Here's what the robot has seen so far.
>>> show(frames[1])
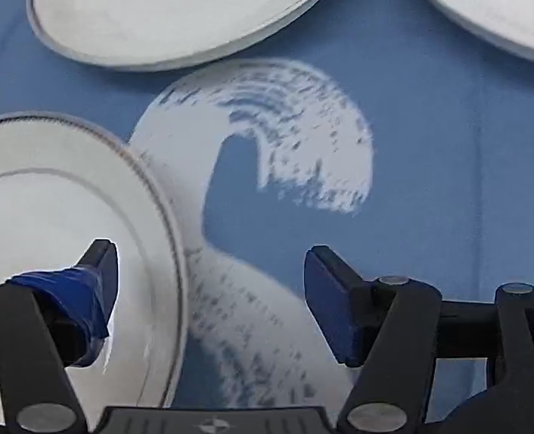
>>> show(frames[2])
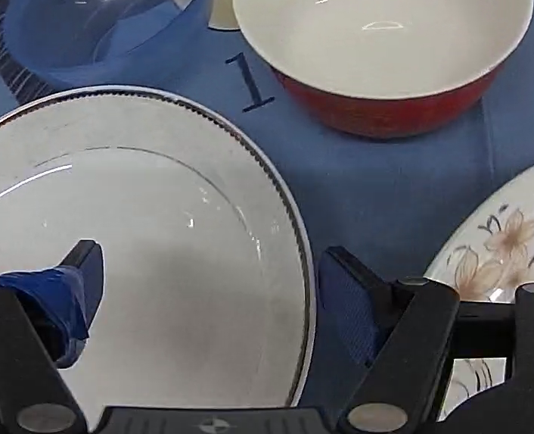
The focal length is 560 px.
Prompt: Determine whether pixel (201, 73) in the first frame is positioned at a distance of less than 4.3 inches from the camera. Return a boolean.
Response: False

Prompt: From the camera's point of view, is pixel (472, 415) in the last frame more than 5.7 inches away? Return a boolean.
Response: False

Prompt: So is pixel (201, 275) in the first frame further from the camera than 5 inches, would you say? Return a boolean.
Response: True

